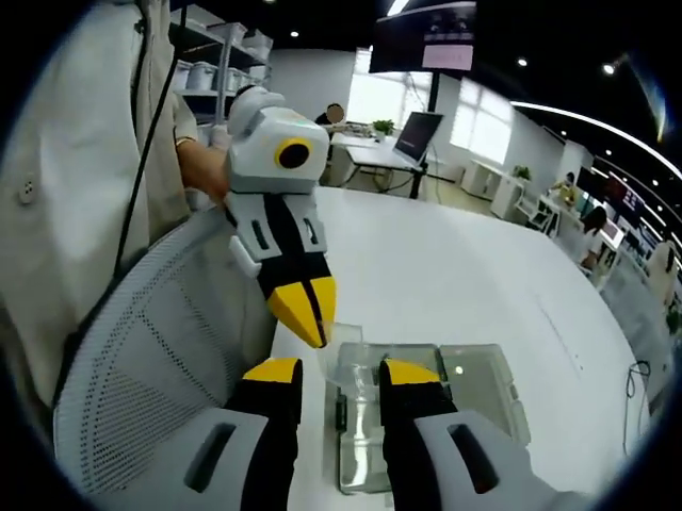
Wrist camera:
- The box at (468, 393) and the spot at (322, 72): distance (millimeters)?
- 5110 millimeters
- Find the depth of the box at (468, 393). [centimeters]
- 19.9 centimeters
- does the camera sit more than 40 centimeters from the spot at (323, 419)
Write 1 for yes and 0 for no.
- 0
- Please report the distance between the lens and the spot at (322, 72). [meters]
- 3.387 meters
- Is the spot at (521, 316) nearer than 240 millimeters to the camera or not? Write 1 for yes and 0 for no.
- 0
